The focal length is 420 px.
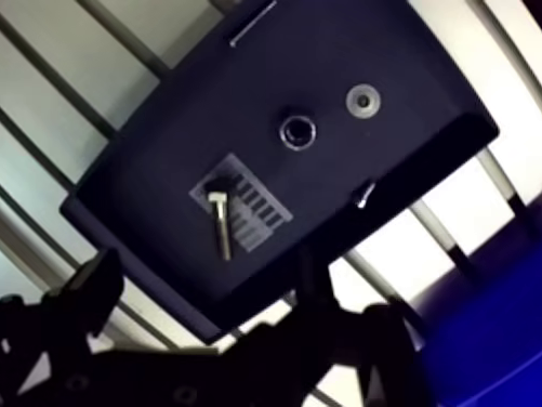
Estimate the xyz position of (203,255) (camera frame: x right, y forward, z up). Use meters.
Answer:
(-0.041, 0.248, -0.032)

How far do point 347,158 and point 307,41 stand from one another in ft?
0.212

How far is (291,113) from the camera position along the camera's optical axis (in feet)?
0.661

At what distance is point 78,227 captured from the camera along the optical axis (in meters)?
0.221

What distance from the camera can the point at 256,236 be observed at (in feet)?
0.786

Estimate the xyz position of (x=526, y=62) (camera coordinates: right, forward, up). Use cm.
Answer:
(14.1, 18.8, 7.9)

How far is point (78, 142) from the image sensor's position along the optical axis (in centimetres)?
23.4

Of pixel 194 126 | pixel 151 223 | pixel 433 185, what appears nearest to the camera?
pixel 433 185

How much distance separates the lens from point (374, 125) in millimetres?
207

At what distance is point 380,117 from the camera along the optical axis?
8.08 inches

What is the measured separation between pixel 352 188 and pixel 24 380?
181mm

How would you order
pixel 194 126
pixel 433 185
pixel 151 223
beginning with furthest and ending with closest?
pixel 151 223
pixel 194 126
pixel 433 185

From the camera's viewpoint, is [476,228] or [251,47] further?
[476,228]

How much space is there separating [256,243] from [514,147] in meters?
0.161

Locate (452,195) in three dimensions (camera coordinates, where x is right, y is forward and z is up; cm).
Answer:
(10.5, 22.4, 0.5)

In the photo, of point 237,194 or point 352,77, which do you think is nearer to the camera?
point 352,77

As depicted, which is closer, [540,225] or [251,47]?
[251,47]

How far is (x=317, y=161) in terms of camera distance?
0.716 feet

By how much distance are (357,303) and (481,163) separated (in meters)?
0.118

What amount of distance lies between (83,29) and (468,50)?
212 millimetres

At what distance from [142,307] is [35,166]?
4.89 inches

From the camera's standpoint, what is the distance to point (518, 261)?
0.765 ft

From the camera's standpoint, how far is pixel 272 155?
220 mm
